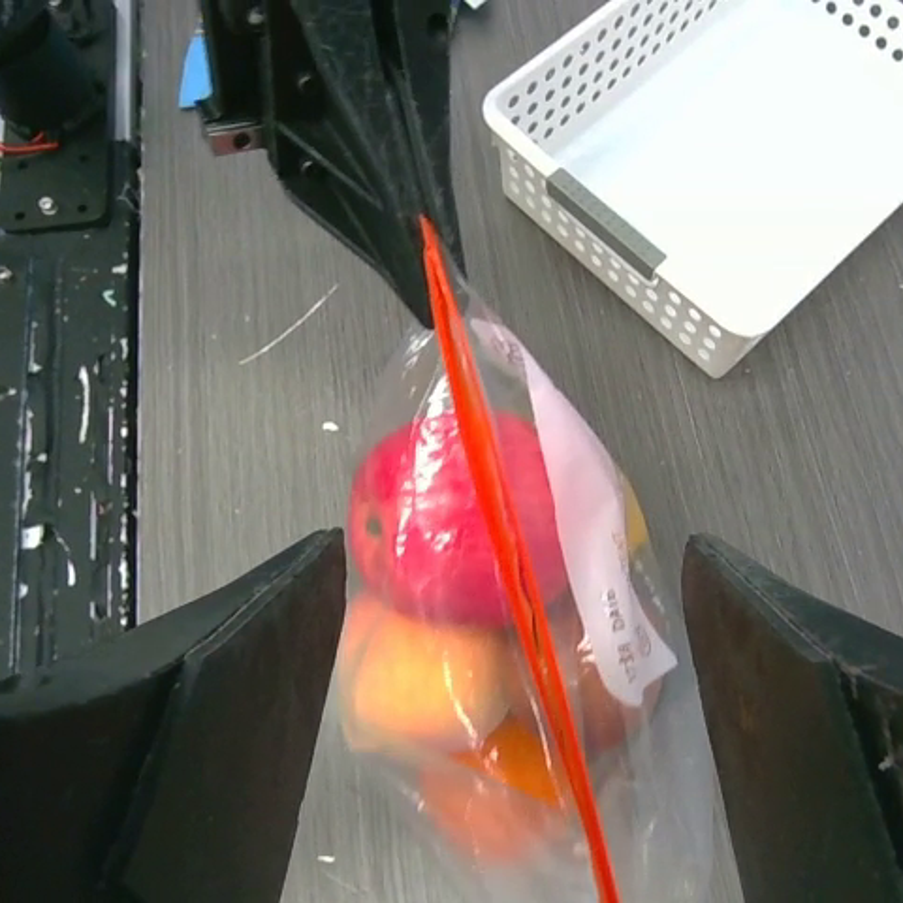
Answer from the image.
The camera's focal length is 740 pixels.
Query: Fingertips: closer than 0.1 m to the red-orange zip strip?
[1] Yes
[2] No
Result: 1
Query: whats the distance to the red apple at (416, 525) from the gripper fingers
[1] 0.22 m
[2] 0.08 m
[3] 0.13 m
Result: 2
